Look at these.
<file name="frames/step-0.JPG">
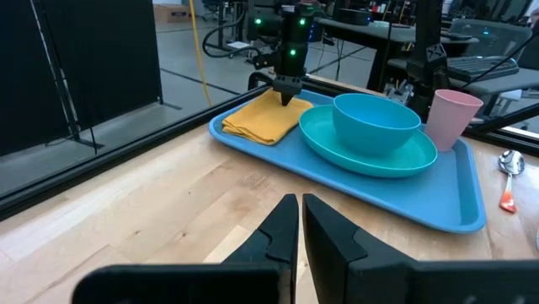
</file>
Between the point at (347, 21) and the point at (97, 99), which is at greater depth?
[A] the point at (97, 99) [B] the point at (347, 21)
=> [A] the point at (97, 99)
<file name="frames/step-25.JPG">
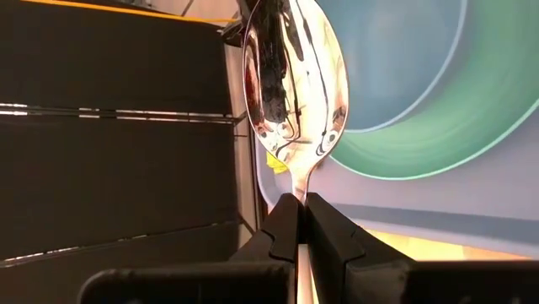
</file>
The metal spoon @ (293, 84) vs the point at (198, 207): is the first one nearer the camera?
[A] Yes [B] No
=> [A] Yes
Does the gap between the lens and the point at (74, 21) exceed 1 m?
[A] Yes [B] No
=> [A] Yes
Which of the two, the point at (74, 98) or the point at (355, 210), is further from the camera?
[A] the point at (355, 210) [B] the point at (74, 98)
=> [B] the point at (74, 98)
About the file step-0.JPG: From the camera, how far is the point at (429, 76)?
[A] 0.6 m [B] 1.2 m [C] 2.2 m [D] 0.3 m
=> [A] 0.6 m
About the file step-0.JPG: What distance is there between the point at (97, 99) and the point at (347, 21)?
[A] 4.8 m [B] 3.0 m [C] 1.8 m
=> [C] 1.8 m
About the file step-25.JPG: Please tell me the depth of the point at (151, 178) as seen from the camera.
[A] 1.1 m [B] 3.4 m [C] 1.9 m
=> [C] 1.9 m
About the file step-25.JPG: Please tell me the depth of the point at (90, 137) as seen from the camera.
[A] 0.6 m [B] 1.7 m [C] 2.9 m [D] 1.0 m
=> [B] 1.7 m
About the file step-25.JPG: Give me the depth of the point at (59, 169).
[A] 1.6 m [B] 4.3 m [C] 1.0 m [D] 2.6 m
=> [A] 1.6 m
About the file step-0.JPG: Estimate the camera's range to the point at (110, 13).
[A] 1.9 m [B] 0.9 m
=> [A] 1.9 m
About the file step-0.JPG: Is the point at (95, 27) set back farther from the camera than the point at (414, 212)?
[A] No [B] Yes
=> [B] Yes
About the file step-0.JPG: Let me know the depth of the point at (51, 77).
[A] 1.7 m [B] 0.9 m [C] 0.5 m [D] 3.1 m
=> [A] 1.7 m
